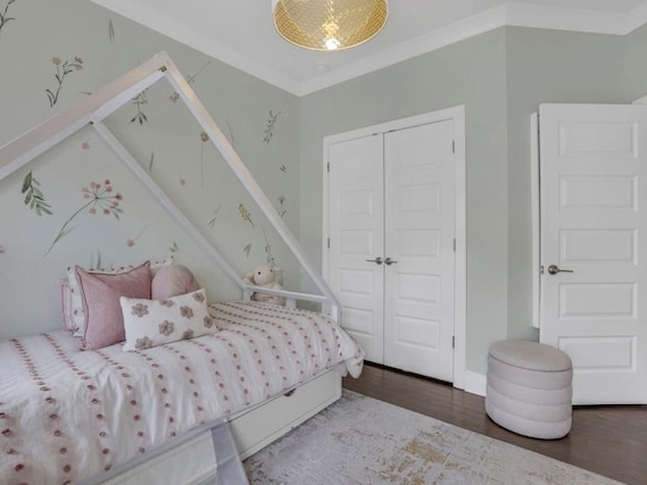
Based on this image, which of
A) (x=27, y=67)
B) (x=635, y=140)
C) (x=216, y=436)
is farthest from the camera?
(x=635, y=140)

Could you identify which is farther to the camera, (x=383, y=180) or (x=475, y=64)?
(x=383, y=180)

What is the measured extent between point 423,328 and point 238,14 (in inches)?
107

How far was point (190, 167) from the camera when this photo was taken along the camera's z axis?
2.52 metres

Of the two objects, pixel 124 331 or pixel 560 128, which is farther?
pixel 560 128

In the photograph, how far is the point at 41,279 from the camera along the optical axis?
1.82 meters

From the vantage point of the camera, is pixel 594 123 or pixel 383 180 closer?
pixel 594 123

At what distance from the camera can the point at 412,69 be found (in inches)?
107

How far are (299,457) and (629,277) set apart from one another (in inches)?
92.5

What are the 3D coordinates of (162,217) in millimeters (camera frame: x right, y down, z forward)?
(-1131, -175, 2348)

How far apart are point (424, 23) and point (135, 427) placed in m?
2.97

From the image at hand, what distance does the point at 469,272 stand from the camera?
246 centimetres

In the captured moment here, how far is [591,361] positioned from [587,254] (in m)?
0.71

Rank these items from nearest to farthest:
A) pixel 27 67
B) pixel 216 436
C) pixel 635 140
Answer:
pixel 216 436 < pixel 27 67 < pixel 635 140

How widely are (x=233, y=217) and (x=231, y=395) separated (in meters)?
1.66

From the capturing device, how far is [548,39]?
232 cm

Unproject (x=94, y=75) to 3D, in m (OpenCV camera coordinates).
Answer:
(-1.39, -1.01, 2.03)

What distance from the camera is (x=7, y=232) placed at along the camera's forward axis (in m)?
1.72

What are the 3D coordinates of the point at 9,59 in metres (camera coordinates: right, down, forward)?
(-1.63, -0.95, 1.74)

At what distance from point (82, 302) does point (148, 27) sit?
1.87 m

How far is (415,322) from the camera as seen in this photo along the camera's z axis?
2759 mm

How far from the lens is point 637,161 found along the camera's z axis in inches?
85.4

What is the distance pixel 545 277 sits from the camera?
2220mm
